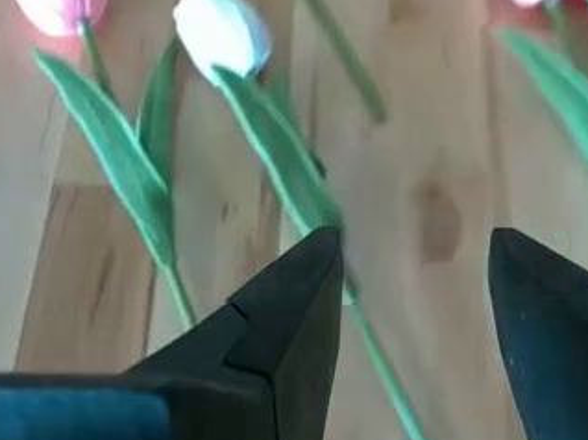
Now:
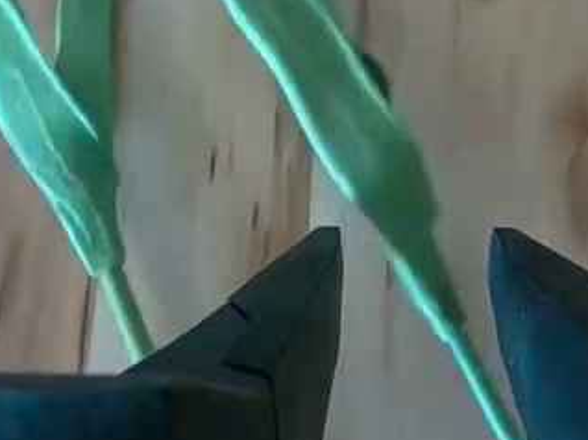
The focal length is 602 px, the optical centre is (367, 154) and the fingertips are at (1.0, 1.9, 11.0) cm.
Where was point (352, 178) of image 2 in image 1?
[304, 223]
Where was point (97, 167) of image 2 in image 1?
[165, 207]
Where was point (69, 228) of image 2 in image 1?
[148, 240]
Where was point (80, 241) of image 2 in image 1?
[155, 248]
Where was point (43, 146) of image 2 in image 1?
[136, 192]
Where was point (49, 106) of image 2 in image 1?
[142, 172]
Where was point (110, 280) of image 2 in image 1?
[171, 273]
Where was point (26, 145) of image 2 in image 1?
[128, 193]
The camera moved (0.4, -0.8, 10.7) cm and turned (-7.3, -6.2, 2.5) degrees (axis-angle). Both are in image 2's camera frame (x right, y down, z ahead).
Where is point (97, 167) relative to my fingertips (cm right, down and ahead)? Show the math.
Match in image 1: (165, 207)
Lens distortion: small
With the camera's turn undone = (165, 207) rotated by (7.3, 6.2, -2.5) degrees = (237, 137)
Disparity in x = 237 − 97 = 140 px
Pixels from centre = 237 − 367 = -130 px
Depth = (focal length × move right − pixels from centre × move ahead) / disparity = (602 × 0.4 − (-130) × 10.7) / 140 = (240.8 − (-1391)) / 140 = 1631.8 / 140 = 11.7 cm
Right of the camera = (x − centre x) × depth / focal length = (97 − 367) × 11.7 / 602 = -5.2 cm
Down from the camera = (y − centre y) × depth / focal length = (167 − 154) × 11.7 / 602 = 0.3 cm
Offset = (right, down, depth) − fingertips = (-5.2, 0.3, 11.7) − (1.0, 1.9, 11.0) = (-6.2, -1.6, 0.7) cm
Would the fingertips close on that exact spot? no
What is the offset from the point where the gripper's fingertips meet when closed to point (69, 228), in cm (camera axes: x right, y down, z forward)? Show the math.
Match in image 1: (148, 240)
Lens distortion: small
With the camera's turn undone = (148, 240) rotated by (7.3, 6.2, -2.5) degrees = (223, 169)
Disparity in x = 223 − 69 = 154 px
Pixels from centre = 223 − 367 = -144 px
Depth = (focal length × move right − pixels from centre × move ahead) / disparity = (602 × 0.4 − (-144) × 10.7) / 154 = (240.8 − (-1540.8)) / 154 = 1781.6 / 154 = 11.6 cm
Right of the camera = (x − centre x) × depth / focal length = (69 − 367) × 11.6 / 602 = -5.7 cm
Down from the camera = (y − centre y) × depth / focal length = (228 − 154) × 11.6 / 602 = 1.4 cm
Offset = (right, down, depth) − fingertips = (-5.7, 1.4, 11.6) − (1.0, 1.9, 11.0) = (-6.7, -0.5, 0.6) cm
Would the fingertips close on that exact spot? no
